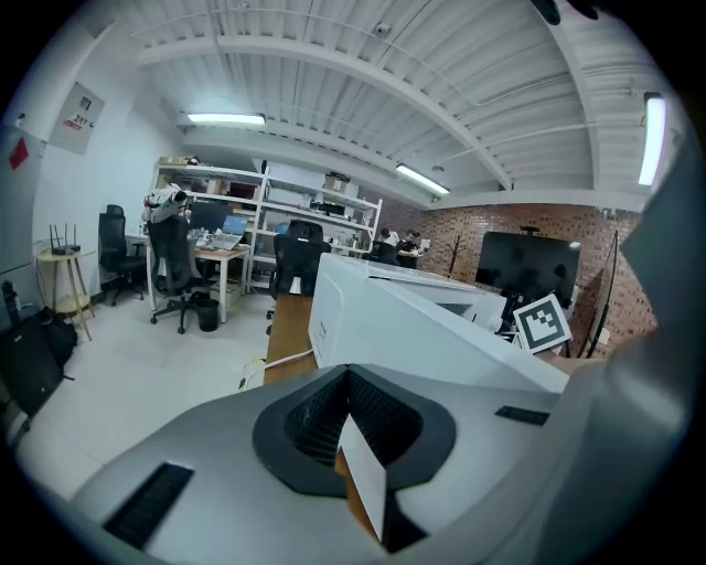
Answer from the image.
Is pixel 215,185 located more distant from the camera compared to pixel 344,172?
no
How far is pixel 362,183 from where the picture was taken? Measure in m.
3.42
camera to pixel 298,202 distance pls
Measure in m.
3.80
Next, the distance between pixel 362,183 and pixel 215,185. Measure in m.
2.89
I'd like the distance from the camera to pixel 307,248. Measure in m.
1.40
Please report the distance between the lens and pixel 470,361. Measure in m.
0.07
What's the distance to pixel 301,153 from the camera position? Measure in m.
2.64
